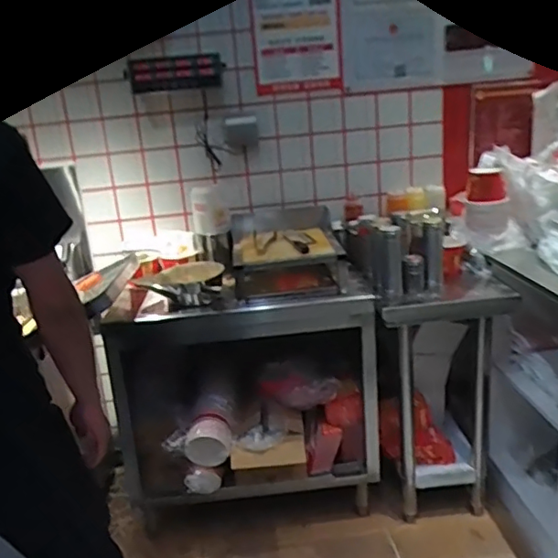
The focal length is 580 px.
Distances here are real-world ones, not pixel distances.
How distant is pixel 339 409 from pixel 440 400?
406 mm

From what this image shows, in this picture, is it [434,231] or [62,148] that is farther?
[62,148]

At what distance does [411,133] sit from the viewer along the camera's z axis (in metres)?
1.95

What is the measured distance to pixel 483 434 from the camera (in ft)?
5.88

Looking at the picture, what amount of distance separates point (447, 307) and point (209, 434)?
0.78m

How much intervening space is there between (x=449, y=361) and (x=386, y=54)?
102.6cm

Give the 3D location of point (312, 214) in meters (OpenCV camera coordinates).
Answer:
(0.120, -0.233, 2.080)

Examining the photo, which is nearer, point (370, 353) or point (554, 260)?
point (554, 260)

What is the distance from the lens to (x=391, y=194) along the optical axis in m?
2.01

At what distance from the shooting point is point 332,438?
5.865 feet

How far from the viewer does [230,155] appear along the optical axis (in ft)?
6.22

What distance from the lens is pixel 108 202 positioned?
73.94 inches

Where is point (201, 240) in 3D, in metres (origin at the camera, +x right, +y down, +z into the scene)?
(-0.254, -0.128, 1.893)

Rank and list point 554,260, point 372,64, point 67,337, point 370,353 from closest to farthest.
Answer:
point 67,337 → point 554,260 → point 370,353 → point 372,64

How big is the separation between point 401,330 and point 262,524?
757mm

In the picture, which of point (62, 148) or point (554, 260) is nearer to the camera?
point (554, 260)

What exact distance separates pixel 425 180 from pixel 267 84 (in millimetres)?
643

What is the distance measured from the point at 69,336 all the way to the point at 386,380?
3.336 ft

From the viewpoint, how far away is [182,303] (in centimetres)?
165.2

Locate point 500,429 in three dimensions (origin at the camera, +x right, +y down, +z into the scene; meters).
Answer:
(0.705, 0.478, 1.832)

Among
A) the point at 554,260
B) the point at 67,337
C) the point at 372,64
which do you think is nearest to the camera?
the point at 67,337

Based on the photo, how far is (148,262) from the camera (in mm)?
1860

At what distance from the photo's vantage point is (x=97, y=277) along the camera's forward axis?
6.212 feet
